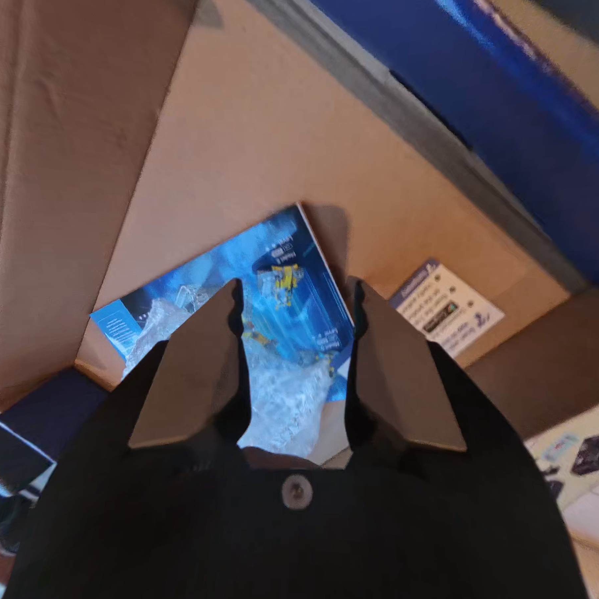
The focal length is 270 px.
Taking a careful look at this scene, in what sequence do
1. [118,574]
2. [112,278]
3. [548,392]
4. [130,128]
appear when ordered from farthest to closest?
[112,278] > [130,128] > [548,392] > [118,574]

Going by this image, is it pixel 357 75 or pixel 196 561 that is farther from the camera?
pixel 357 75

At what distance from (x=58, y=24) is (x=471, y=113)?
0.501 feet

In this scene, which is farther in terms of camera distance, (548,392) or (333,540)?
(548,392)

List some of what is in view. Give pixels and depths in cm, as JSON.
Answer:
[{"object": "cardboard box", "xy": [257, 126], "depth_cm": 13.5}, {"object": "blue booklet", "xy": [284, 291], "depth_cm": 16.3}]

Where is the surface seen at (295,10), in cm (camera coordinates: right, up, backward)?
(-0.2, 12.1, -11.5)

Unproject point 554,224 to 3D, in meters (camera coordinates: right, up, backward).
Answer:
(0.111, 0.032, -0.116)

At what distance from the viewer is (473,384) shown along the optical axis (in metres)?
0.075

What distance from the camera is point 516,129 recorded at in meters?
0.089

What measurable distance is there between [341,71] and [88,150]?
0.123m

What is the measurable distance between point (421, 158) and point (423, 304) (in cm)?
7.3

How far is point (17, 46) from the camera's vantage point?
0.309ft

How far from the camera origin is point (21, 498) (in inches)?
12.00

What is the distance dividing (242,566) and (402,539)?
2.6 cm

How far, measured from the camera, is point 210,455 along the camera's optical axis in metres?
0.066

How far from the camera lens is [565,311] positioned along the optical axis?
0.132 m

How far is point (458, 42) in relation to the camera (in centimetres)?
7.5

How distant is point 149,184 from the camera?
0.518 feet
